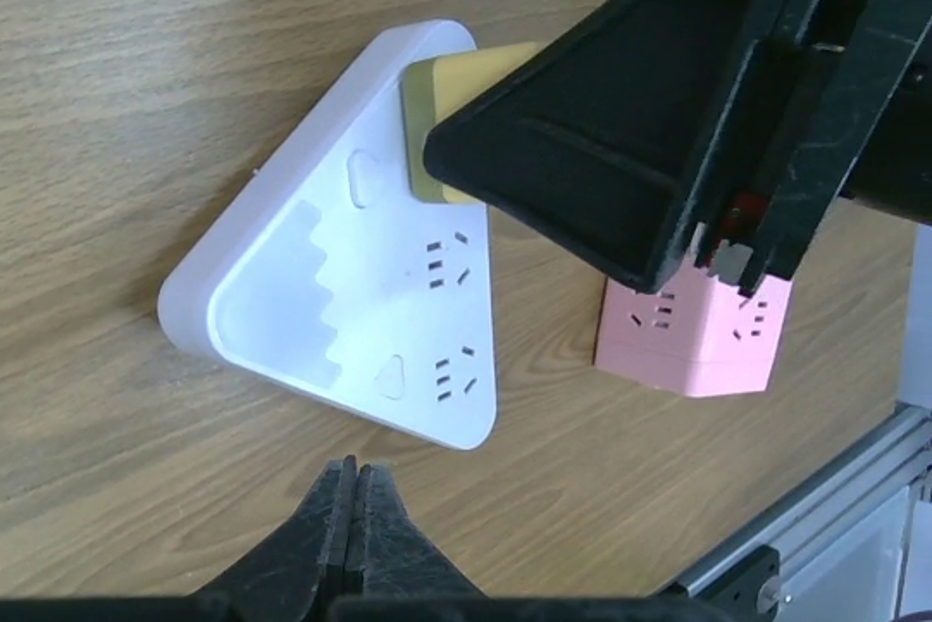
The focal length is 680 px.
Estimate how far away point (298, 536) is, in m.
0.100
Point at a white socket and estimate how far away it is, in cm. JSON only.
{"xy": [331, 305], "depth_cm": 20.5}
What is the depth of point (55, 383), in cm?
21.0
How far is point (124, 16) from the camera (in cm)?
19.2
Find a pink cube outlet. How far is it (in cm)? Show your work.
Position in the image: (693, 329)
Edge pixels: (602, 304), (777, 349)
Span in pixels = √((777 - 602)² + (349 - 304)²) = 181 px
Real span ≈ 8.0 cm
Depth = focal length · real span / span in pixels = 680 · 8.0 / 181 = 30.1 cm
